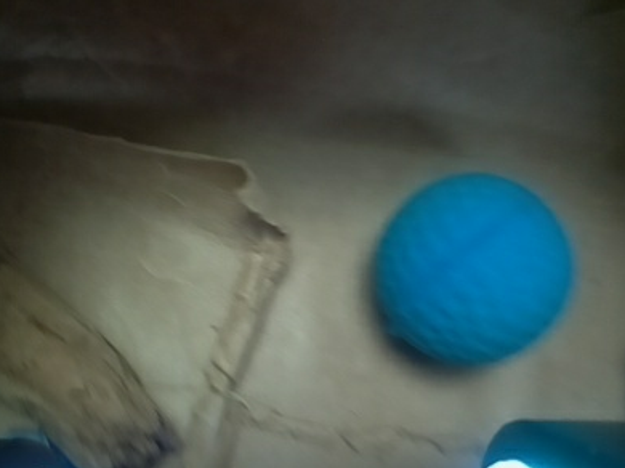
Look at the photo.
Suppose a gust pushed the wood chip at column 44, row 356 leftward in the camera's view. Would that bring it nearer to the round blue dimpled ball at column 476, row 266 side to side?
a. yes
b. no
b
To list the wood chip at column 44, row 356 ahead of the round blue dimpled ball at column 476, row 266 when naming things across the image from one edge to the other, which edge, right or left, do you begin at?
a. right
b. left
b
